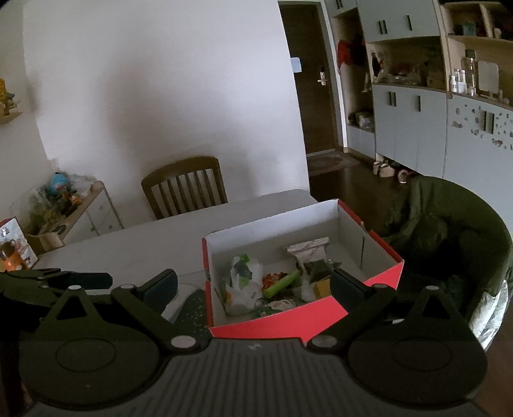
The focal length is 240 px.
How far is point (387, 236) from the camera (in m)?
0.79
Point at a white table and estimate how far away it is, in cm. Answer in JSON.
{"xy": [135, 247], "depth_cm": 64.9}
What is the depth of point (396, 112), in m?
1.64
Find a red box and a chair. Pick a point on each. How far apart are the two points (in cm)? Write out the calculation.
Red box: pixel (305, 324), depth ≈ 29.6 cm
Chair: pixel (184, 186), depth ≈ 137.3 cm
Gap in the image plane ≈ 58.6 cm
Depth gap = 137.3 - 29.6 = 107.7 cm
Distance = √(gap in the image plane² + depth gap²) = √(58.6² + 107.7²) = 122.6 cm
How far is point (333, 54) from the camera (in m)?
2.24
